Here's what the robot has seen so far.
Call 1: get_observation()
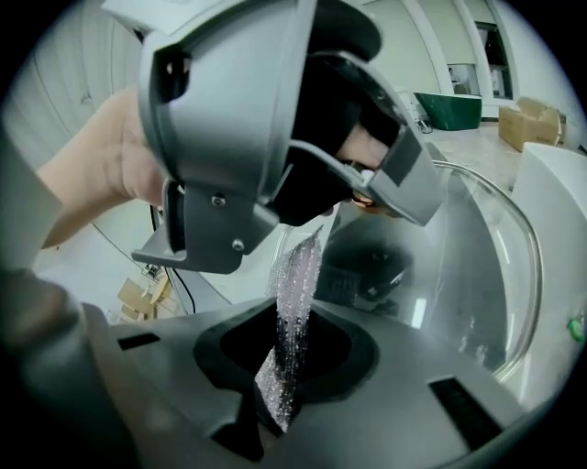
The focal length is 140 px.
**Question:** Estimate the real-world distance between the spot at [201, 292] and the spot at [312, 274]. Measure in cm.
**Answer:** 30.9 cm

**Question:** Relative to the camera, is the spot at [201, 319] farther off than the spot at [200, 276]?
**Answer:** No

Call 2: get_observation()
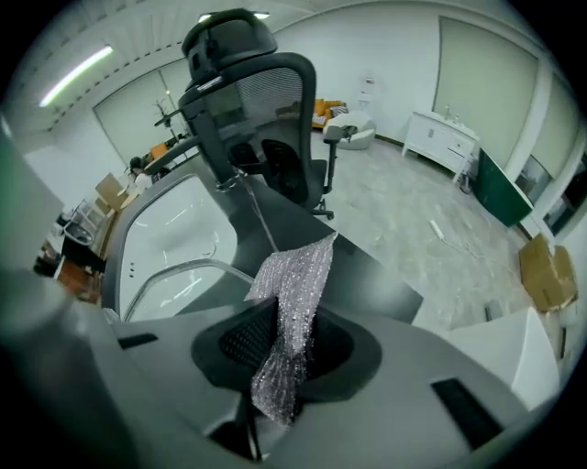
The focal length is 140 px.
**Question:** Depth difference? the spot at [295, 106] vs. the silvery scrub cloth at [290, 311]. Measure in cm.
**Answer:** 23.2 cm

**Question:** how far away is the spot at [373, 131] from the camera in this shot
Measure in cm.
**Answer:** 172.1 cm

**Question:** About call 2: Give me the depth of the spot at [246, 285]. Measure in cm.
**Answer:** 14.6 cm

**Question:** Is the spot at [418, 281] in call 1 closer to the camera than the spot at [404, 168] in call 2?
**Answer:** Yes

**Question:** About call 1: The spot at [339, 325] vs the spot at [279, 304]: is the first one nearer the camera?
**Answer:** Yes

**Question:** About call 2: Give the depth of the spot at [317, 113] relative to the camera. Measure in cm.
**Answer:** 218.2 cm

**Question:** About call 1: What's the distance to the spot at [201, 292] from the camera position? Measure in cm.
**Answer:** 27.0 cm

